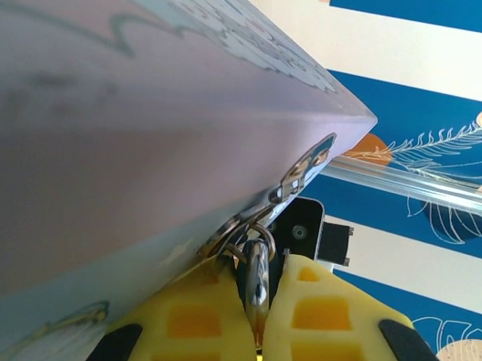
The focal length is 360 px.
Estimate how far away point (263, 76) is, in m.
0.087
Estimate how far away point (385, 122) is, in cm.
70.7
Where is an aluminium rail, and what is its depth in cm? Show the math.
Position in the image: (436, 190)
Edge pixels: (433, 203), (439, 179)
Size in pixels = sqrt((439 - 433)**2 + (203 - 179)**2) = 25 px
True size ~ 5.5 cm
Distance from the camera = focal length * true size / size in pixels = 360 * 5.5 / 25 = 79.2 cm
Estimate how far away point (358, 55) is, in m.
0.599
